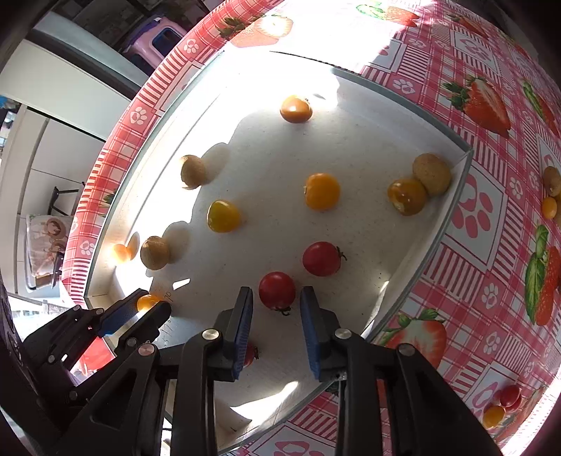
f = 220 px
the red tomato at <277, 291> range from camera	11.9 centimetres
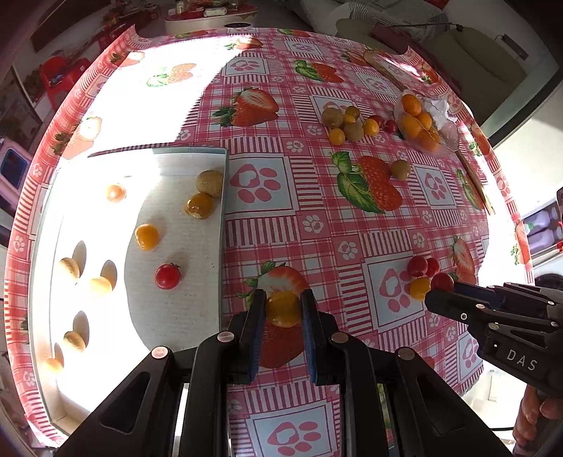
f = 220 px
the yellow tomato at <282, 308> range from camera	11.4 centimetres
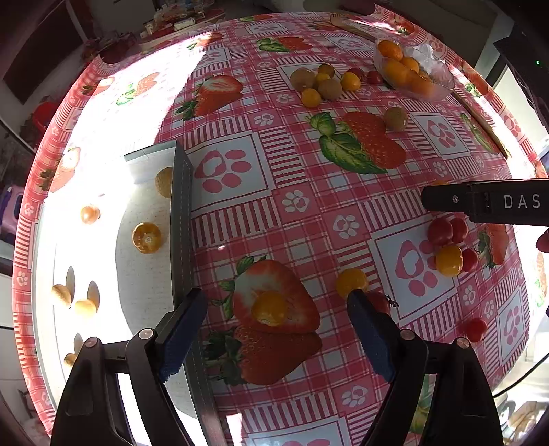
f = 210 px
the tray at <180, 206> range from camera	13.1 centimetres
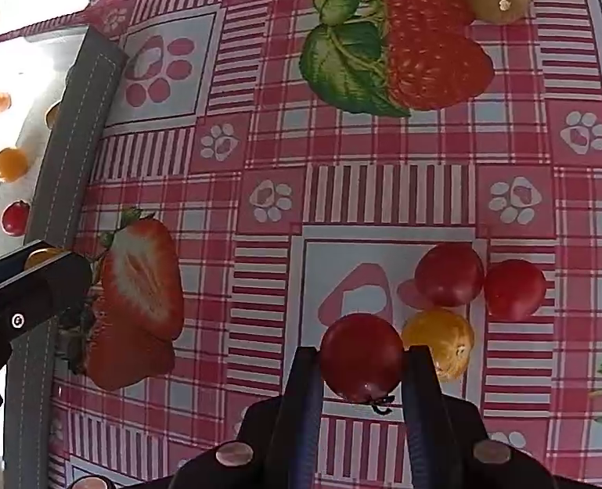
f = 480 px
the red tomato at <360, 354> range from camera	11.3 centimetres
